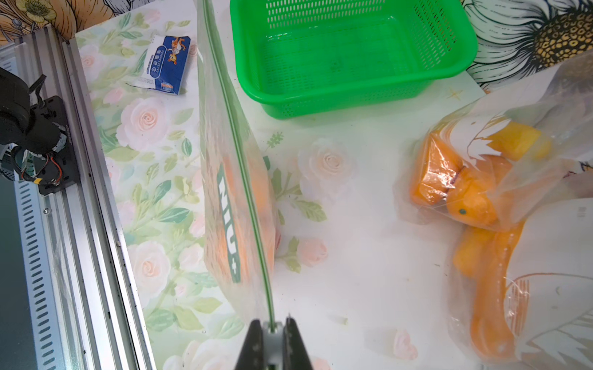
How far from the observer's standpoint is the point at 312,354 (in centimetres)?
34.8

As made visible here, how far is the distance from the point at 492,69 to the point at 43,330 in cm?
85.3

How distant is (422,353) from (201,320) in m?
0.319

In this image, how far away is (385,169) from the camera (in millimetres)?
440

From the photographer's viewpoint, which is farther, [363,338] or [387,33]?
[387,33]

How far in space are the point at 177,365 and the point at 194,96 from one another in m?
0.431

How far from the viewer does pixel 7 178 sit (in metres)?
0.401

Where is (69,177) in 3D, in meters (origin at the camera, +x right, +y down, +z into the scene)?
(-0.410, -0.014, 0.401)

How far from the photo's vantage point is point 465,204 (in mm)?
335

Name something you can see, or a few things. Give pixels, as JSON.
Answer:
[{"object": "green zipper", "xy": [238, 144]}]

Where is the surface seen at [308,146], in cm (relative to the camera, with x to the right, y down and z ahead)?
(1.9, -6.4, 44.7)

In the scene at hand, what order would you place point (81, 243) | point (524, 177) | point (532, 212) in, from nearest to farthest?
point (524, 177) → point (532, 212) → point (81, 243)

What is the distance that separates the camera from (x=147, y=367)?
33.2 cm

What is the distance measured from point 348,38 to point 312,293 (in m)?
0.465

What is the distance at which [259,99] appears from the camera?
1.200 ft

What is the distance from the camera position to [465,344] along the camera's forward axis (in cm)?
36.2

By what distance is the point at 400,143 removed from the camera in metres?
0.457
